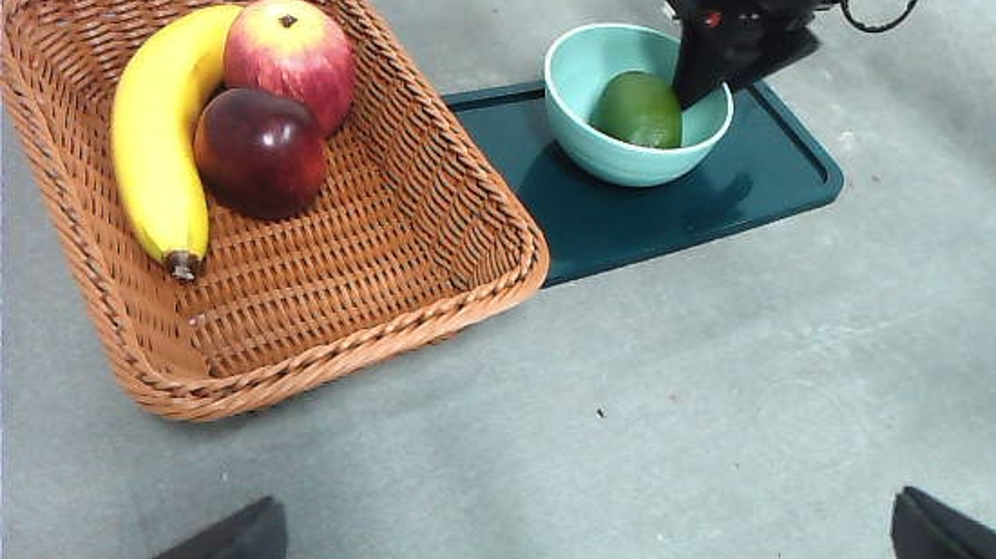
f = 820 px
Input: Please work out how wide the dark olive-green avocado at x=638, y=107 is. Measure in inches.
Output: My estimate is 2.1 inches.
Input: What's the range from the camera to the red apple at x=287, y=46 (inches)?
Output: Looks like 16.9 inches.
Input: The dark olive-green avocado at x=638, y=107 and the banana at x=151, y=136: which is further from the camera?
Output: It would be the dark olive-green avocado.
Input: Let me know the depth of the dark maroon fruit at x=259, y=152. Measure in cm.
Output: Roughly 40.6 centimetres.
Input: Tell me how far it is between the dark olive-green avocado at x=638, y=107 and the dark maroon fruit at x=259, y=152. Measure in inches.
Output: My estimate is 8.8 inches.
